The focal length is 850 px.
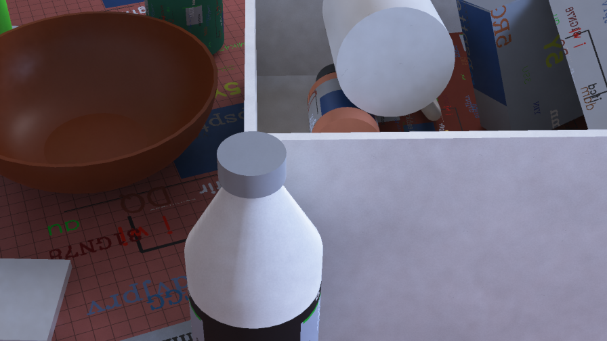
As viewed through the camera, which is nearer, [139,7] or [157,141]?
[157,141]

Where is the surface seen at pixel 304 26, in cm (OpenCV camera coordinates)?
(0.1, -12.2, 71.1)

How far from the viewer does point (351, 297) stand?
491mm

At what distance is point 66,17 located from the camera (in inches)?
27.26

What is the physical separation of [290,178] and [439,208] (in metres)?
0.082

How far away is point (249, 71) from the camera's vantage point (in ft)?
1.492

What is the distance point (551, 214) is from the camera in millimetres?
454

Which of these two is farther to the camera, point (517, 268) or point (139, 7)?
point (139, 7)

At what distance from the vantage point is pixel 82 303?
0.549 metres

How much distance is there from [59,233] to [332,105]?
218mm

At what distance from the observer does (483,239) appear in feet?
1.523

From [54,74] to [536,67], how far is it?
390mm

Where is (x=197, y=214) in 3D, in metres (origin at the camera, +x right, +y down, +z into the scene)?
(-0.077, 0.032, 0.613)

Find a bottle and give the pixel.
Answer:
[253, 252]

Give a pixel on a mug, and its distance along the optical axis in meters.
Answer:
(389,54), 0.512 meters

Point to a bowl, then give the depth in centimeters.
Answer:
(99,99), 70.3 centimeters

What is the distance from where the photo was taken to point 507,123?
543 mm

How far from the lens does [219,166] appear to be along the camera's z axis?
0.361 metres

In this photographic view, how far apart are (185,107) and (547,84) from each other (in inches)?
11.15

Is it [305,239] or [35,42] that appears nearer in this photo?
[305,239]
